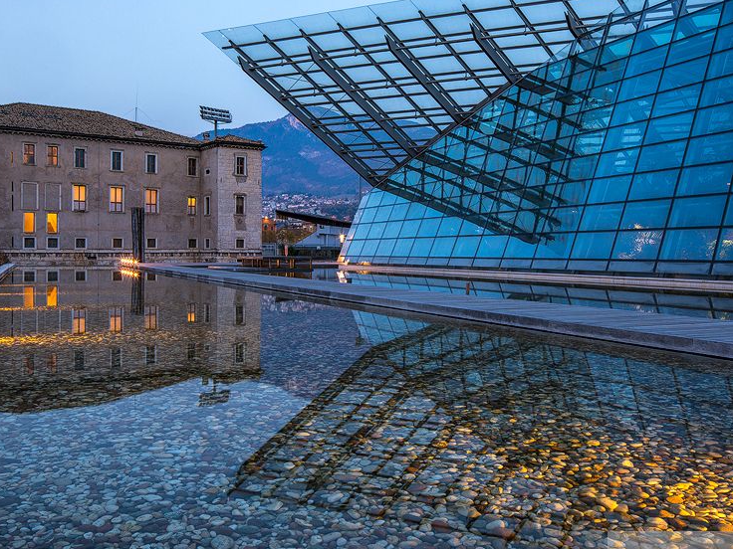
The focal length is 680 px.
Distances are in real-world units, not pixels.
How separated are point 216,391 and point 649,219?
66.0ft

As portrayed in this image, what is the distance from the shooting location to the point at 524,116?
33.5 meters

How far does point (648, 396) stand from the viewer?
7043 mm

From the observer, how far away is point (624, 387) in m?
7.48

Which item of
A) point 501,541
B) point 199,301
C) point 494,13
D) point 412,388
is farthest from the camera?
point 494,13

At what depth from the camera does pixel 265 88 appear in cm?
3967

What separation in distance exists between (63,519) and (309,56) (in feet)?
108

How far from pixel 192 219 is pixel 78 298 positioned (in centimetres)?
4683

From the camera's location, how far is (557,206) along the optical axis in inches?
1108

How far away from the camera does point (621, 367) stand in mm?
8707

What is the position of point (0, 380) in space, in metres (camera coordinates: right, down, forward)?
(-3.99, 1.16, 7.34)

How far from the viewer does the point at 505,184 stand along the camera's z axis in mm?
32265

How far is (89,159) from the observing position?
59416 millimetres

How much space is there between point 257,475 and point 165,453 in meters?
0.86

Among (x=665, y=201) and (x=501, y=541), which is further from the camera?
(x=665, y=201)

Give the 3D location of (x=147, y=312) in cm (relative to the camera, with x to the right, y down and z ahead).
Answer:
(-490, 86, 1517)

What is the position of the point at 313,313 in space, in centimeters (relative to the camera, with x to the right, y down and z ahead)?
(-118, 87, 1508)

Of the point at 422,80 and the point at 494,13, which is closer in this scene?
the point at 494,13

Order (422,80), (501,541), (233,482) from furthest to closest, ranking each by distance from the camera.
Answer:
(422,80) → (233,482) → (501,541)

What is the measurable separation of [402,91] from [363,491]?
33.7 m

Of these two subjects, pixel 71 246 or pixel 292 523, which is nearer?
pixel 292 523

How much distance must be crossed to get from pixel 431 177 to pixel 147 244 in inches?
1311

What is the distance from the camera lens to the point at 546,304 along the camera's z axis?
1498 centimetres
